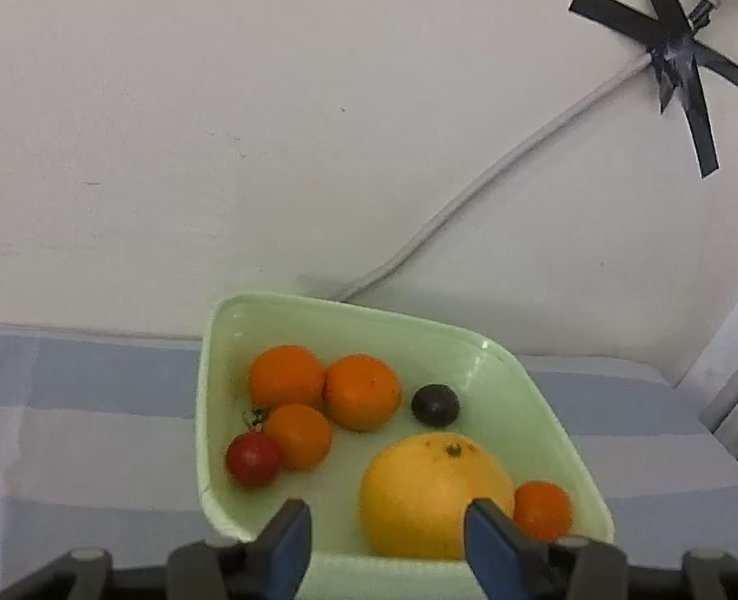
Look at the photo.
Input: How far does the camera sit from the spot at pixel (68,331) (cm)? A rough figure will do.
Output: 32 cm
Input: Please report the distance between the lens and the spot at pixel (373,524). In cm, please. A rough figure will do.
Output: 24 cm
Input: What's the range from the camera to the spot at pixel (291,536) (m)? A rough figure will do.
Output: 0.11 m
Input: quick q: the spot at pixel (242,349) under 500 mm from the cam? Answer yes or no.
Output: yes
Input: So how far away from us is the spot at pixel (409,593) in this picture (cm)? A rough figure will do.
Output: 21 cm
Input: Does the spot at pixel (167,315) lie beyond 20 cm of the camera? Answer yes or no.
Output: yes
